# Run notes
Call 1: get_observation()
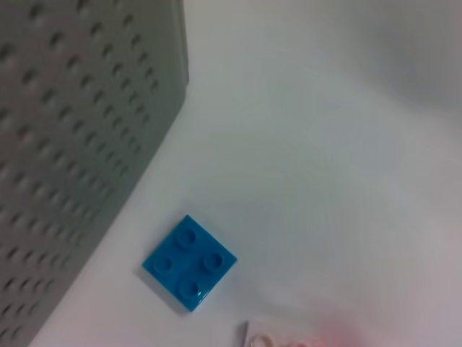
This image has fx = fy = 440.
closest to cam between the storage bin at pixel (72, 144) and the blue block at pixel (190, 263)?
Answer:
the storage bin
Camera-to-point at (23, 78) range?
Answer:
roughly 0.088 m
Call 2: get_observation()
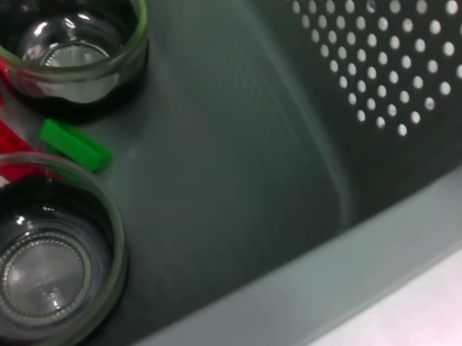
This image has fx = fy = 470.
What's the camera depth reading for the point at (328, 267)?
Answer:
roughly 0.072 m
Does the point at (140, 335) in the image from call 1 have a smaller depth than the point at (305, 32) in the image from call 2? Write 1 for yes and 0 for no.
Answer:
1
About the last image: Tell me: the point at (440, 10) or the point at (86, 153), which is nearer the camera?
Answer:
the point at (440, 10)
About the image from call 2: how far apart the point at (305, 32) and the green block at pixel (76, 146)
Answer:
roughly 0.133 m
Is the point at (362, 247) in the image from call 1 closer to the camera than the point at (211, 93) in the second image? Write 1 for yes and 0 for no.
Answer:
1
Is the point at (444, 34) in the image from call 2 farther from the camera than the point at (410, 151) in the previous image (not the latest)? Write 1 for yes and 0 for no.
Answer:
0
